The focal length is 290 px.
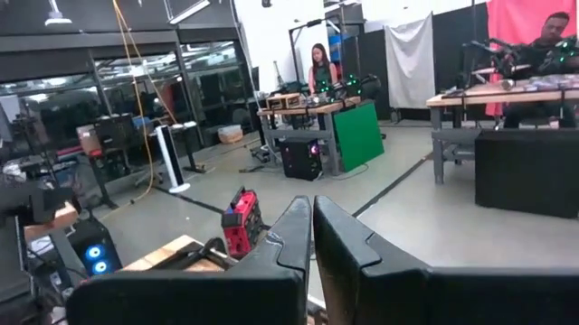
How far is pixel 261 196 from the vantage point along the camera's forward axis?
10.060ft

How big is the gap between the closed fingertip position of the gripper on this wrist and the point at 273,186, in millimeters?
3166

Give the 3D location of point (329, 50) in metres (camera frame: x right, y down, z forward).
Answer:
(0.590, -1.549, 4.101)

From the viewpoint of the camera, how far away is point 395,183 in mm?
2908

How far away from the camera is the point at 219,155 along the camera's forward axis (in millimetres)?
4487

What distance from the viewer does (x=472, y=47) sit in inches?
110.84

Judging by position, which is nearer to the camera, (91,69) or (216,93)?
(91,69)

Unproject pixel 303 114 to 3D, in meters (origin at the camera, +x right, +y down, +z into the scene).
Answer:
(0.170, -0.494, 3.110)

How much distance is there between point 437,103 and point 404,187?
2.874 ft

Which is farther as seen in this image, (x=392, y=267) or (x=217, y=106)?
(x=217, y=106)

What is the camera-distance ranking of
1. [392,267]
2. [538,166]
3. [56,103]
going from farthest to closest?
[56,103] > [538,166] > [392,267]

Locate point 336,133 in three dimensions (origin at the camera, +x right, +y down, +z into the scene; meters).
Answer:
(0.543, -0.313, 3.301)

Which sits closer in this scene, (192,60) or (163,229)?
(163,229)

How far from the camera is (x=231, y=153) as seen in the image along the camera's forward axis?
15.035 ft

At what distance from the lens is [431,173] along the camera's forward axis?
9.736 ft

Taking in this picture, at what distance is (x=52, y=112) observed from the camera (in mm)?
3592

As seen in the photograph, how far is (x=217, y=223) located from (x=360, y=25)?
3508mm

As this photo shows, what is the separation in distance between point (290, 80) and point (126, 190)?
8.512 feet

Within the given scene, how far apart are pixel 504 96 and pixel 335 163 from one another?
1693mm

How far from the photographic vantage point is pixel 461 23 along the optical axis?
3478 mm

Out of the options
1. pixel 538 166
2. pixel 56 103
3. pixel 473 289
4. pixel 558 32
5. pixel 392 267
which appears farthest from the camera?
pixel 56 103

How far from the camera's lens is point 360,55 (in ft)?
14.361

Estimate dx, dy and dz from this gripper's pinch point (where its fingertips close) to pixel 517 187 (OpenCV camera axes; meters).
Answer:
(1.597, 0.166, 1.932)

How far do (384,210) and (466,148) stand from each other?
96.3 centimetres

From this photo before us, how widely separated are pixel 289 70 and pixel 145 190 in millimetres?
2447

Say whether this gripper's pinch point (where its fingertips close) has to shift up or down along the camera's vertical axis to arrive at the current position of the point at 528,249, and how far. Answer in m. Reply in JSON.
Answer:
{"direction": "down", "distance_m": 0.523}

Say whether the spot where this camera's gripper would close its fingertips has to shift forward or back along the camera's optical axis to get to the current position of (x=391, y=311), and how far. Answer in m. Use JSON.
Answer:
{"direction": "back", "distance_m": 0.061}
